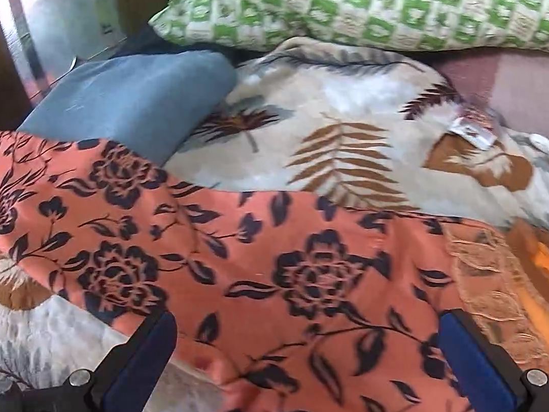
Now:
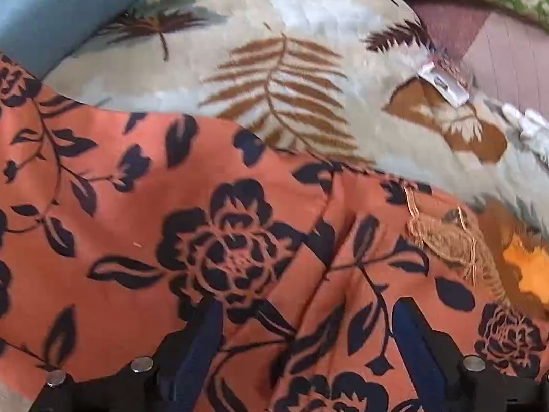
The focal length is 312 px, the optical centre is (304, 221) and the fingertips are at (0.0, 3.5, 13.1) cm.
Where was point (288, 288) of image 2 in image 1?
[362, 294]
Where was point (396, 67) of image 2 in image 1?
[430, 128]
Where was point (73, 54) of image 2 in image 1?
[181, 149]
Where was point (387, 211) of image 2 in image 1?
[429, 240]
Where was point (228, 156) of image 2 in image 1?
[313, 216]
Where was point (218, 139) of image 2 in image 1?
[305, 205]
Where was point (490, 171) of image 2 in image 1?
[518, 196]
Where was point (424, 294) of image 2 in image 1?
[463, 295]
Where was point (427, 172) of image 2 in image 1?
[462, 208]
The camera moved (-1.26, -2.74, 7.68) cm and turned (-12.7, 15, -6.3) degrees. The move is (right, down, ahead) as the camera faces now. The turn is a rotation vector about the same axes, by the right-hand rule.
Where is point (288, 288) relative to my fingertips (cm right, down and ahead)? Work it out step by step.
Match in image 1: (362, 294)
Lens distortion: small
Without the rotation = (362, 294) rotated by (12.7, -15, 6.3) degrees = (275, 224)
Shift in y = 224 - 288 = -64 px
Pixels from centre = 224 - 221 = 3 px
Depth = (focal length * move down - pixels from centre * move ahead) / shift = (312 * (-2.74) - 3 * 7.68) / (-64) = (-854.88 - 23.04) / (-64) = -877.92 / (-64) = 13.7 cm
Right of the camera = (x - centre x) * depth / focal length = (288 - 304) * 13.7 / 312 = -0.7 cm
Down from the camera = (y - centre y) * depth / focal length = (288 - 221) * 13.7 / 312 = 2.9 cm
From the fingertips = (right, down, depth) - fingertips = (-0.7, 2.9, 13.7) - (0.0, 3.5, 13.1) = (-0.7, -0.6, 0.6) cm
Between the fingers? maybe
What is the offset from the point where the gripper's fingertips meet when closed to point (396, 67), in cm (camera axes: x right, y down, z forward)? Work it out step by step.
Match in image 1: (430, 128)
Lens distortion: too large to triangulate
Estimated depth: about 28.3 cm
Right of the camera: about 9.4 cm
Down from the camera: about -15.8 cm
From the fingertips = (right, down, depth) - fingertips = (9.4, -15.8, 28.3) - (0.0, 3.5, 13.1) = (9.4, -19.3, 15.2) cm
Between the fingers? no
